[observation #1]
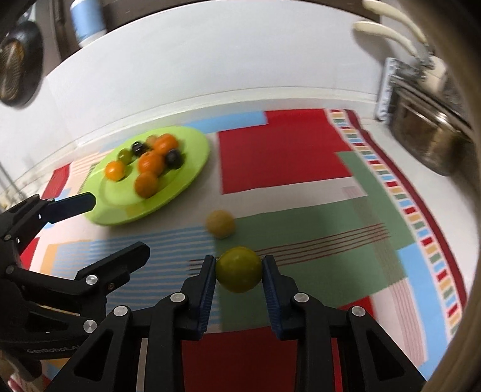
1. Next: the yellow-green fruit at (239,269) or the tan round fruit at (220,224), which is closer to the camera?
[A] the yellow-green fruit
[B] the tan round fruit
A
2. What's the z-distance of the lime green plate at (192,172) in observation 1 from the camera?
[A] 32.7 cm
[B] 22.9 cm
B
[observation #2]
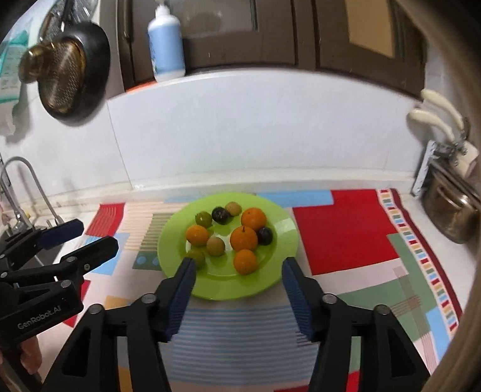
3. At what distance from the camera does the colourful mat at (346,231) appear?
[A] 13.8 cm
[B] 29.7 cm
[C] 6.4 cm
B
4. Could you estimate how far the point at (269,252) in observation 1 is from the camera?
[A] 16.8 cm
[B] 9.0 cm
A
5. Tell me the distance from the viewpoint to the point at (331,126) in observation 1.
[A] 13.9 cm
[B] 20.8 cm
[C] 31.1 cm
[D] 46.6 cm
C
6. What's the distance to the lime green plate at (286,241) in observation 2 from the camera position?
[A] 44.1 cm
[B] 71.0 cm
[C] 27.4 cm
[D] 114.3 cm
C
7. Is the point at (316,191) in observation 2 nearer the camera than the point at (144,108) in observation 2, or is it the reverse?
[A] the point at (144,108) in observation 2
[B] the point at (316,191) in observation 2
A
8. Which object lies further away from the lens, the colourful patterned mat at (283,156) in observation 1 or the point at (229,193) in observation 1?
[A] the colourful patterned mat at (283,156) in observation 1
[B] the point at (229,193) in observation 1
A
